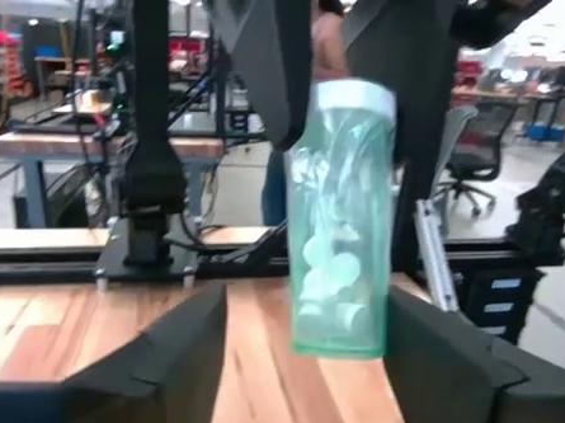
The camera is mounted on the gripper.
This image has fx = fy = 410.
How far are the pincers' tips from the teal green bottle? 1.5 inches
